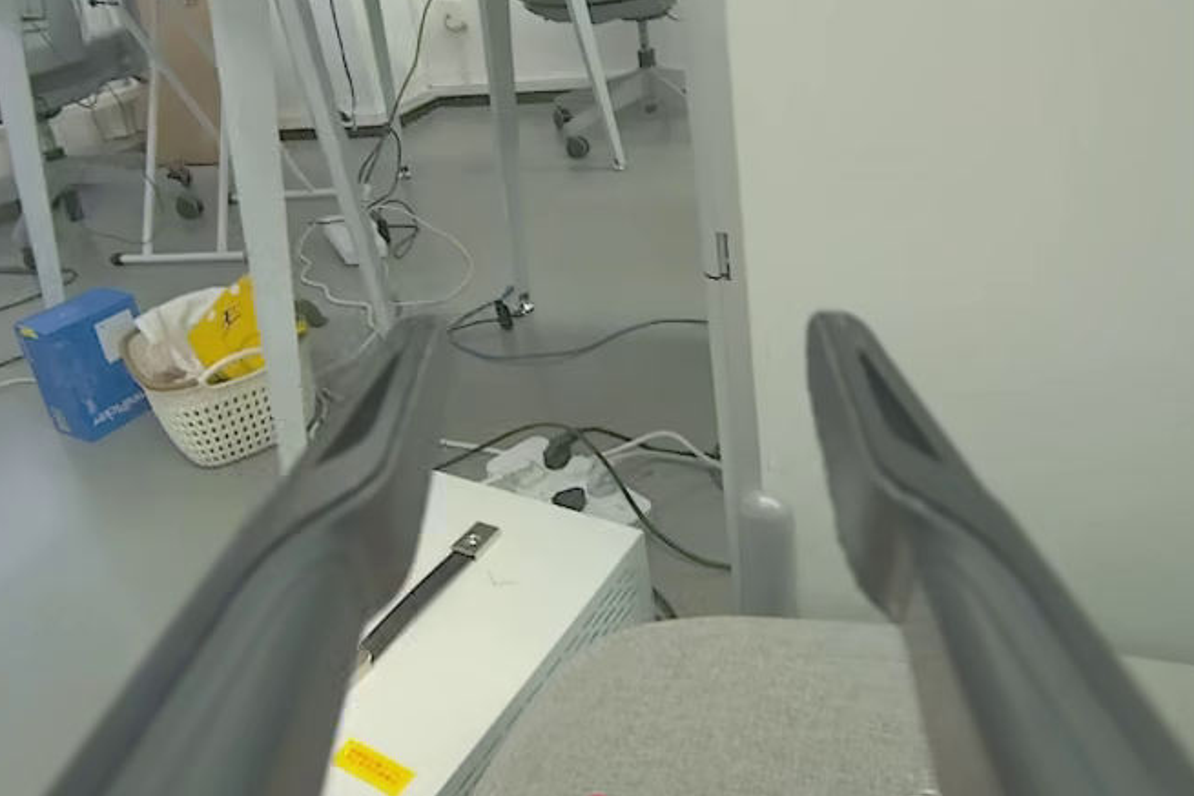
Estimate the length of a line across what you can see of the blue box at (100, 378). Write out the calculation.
Actual size ≈ 21.7 cm
Opposite edges: (68, 300), (120, 424)
Size in the image = √((120 − 68)² + (424 − 300)²) = 134 px
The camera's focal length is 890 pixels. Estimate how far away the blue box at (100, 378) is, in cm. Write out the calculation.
Distance = focal length × actual size ÷ size in the image = 890 × 21.7 ÷ 134 = 144.1 cm
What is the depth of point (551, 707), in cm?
40.8
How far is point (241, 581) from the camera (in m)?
0.069
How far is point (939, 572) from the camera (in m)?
0.074
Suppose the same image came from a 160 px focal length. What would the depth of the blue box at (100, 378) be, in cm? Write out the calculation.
Distance = focal length × actual size ÷ size in the image = 160 × 21.7 ÷ 134 = 25.9 cm
